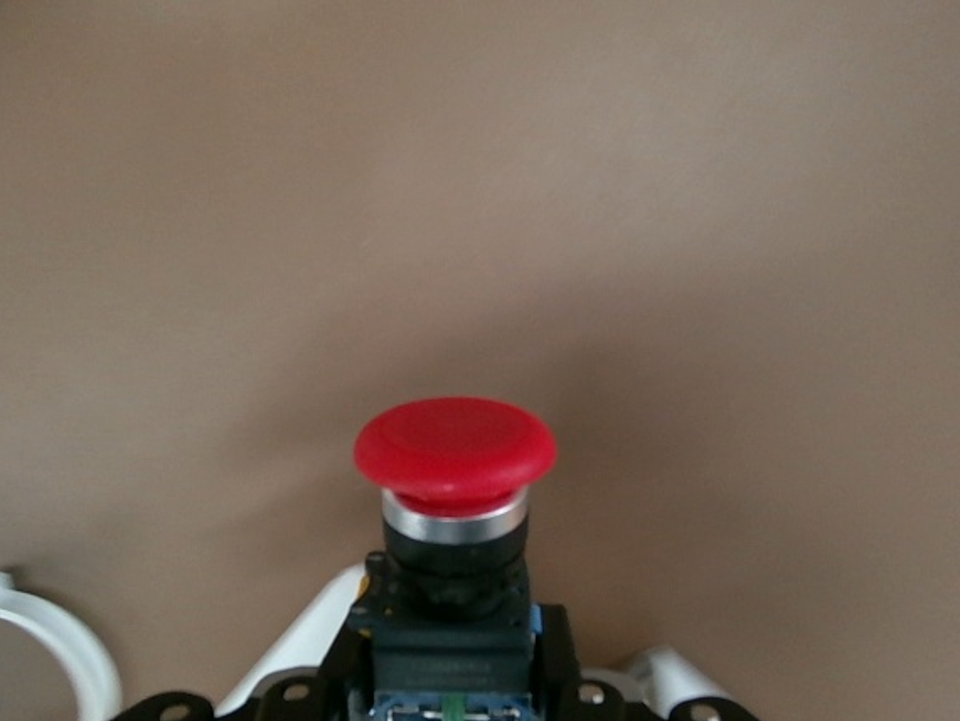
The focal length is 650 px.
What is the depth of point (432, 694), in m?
0.13
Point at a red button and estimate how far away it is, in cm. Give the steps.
Position in the image: (455, 455)
Opposite edges: (354, 457), (554, 457)
Span in pixels = 554 - 354 = 200 px
Actual span ≈ 3.9 cm
Distance = focal length × actual span / span in pixels = 650 × 3.9 / 200 = 12.7 cm
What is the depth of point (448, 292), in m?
0.41
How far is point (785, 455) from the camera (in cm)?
41.5
